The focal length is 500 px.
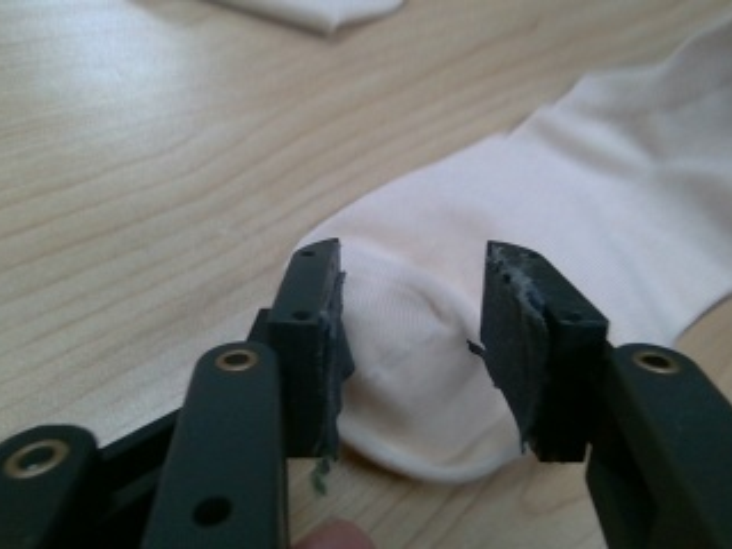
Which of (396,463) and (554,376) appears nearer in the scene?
(554,376)

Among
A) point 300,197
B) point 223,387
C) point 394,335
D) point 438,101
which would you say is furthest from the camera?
point 438,101

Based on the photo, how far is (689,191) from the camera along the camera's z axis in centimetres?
16.1

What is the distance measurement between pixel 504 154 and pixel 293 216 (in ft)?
0.244

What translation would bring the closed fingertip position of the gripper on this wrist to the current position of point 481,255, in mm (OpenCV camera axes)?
(21, -13, 15)

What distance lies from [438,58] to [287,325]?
5.83 inches

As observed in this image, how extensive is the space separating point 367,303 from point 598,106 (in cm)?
12.9

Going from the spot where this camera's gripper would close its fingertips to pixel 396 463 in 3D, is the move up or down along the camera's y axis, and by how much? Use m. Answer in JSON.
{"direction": "down", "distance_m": 0.033}

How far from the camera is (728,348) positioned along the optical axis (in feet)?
0.461

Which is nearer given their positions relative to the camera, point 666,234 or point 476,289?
point 476,289

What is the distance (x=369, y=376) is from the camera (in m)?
0.097

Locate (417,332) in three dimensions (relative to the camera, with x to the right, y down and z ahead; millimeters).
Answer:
(11, 12, 102)

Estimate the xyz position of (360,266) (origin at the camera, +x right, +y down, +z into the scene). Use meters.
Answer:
(-0.001, -0.002, 0.113)

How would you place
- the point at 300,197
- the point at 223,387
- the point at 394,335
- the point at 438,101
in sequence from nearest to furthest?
the point at 223,387
the point at 394,335
the point at 300,197
the point at 438,101

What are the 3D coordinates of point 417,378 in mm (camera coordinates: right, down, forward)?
(10, 21, 98)

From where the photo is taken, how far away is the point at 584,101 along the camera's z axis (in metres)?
0.181

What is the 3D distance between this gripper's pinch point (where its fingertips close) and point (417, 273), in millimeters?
8

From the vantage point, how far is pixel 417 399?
97mm

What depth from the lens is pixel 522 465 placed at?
11.2cm

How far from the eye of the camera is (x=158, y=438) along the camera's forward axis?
0.225 feet

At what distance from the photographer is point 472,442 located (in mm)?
104

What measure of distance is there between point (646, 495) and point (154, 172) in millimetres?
131

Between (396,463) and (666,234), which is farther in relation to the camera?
(666,234)

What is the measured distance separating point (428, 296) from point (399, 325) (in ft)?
0.036

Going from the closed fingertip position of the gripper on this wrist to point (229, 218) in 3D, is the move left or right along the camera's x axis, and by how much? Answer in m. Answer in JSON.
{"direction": "left", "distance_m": 0.045}

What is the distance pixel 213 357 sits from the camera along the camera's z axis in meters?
0.071

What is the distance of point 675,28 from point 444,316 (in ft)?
0.722
